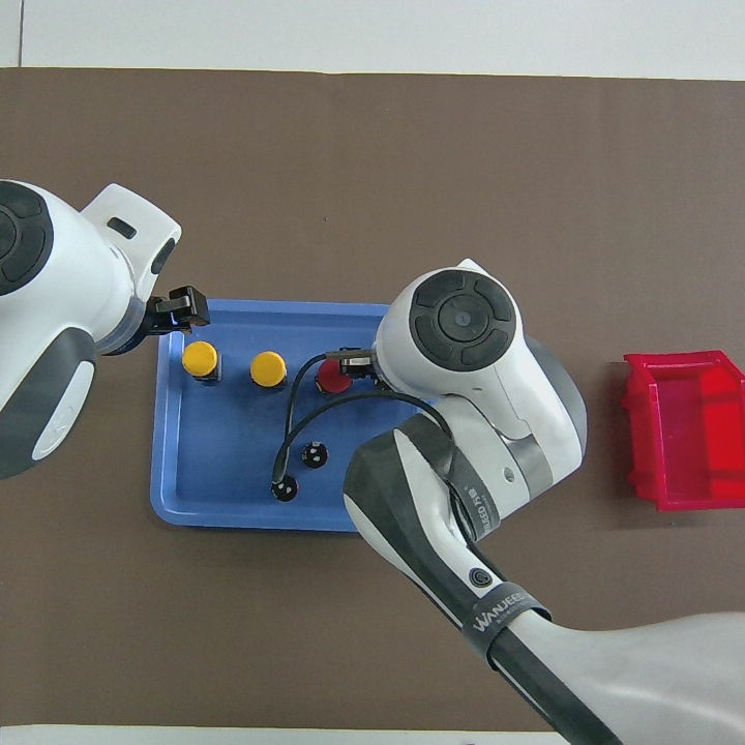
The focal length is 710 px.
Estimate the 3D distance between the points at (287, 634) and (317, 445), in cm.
22.0
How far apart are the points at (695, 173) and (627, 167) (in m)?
0.085
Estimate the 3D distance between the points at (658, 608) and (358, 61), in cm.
75.8
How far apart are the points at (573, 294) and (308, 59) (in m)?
0.447
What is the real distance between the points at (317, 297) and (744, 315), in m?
0.523
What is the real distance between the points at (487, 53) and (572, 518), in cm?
59.3
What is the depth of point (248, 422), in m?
0.848
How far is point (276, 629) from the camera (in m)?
0.819
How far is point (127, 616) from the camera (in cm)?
82.2
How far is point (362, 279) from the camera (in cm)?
87.4
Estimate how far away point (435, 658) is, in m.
0.816
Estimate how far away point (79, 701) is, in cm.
81.3
